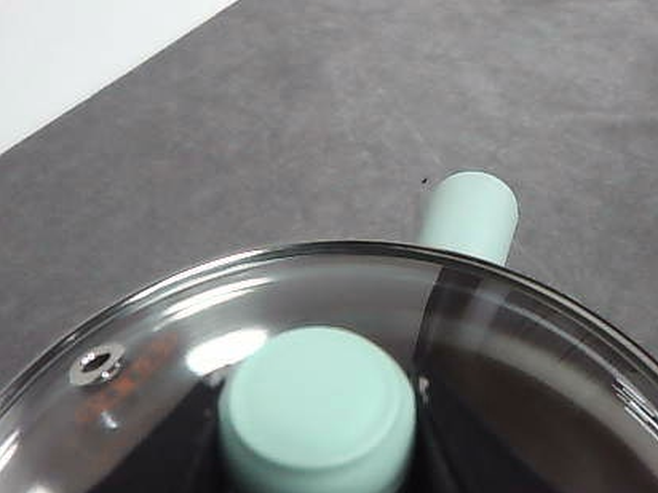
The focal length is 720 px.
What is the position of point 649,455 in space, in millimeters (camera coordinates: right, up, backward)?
(69, -45, -161)

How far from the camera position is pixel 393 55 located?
1.910ft

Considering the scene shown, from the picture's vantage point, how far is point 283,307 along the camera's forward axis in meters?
0.194

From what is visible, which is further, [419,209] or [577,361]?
[419,209]

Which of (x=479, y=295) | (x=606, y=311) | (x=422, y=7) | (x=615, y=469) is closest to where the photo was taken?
(x=615, y=469)

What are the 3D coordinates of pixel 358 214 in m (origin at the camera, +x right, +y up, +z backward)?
(0.018, 0.019, -0.436)

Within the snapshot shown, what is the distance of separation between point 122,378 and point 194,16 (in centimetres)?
53.4

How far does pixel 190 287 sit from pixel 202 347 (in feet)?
0.055

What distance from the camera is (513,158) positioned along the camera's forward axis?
46.5 centimetres

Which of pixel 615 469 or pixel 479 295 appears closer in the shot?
pixel 615 469

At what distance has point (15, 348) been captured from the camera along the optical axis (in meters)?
0.376

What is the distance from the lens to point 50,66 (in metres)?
0.535

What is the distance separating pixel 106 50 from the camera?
57.5 centimetres

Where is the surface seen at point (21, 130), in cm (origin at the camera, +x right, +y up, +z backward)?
(-22.7, 8.6, -53.0)

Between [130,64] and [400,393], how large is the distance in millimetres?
550

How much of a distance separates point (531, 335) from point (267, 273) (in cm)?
7.1

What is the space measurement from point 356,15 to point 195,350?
51.9 centimetres

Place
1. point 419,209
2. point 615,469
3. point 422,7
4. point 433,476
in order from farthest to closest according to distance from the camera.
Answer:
point 422,7
point 419,209
point 615,469
point 433,476

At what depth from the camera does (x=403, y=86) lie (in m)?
0.544

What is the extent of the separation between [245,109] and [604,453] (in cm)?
42.0

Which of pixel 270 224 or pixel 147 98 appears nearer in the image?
pixel 270 224

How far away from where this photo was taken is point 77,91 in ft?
1.849

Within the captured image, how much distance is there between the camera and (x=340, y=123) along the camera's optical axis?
1.681 ft
